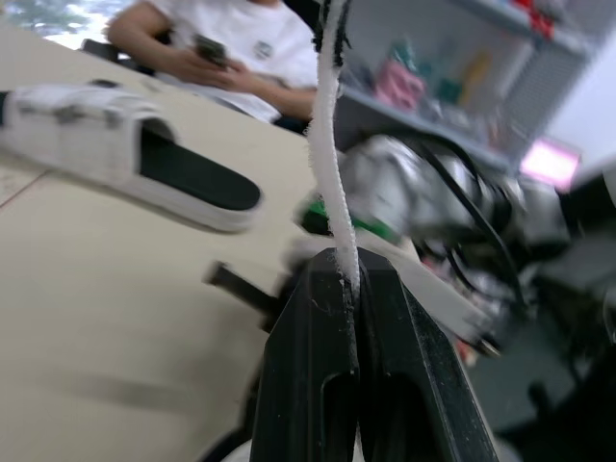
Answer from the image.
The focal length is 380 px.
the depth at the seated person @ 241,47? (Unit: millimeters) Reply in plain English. The range from the camera to the seated person @ 241,47 is 1030 millimeters.
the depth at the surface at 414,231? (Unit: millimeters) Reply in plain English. The range from the camera to the surface at 414,231 is 227 millimeters.
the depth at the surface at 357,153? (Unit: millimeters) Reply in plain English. The range from the camera to the surface at 357,153 is 222 millimeters.
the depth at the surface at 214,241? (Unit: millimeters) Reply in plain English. The range from the camera to the surface at 214,241 is 336 millimeters.
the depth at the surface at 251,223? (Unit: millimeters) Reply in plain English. The range from the camera to the surface at 251,223 is 367 millimeters.
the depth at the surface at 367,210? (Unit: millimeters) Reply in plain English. The range from the camera to the surface at 367,210 is 208 millimeters.
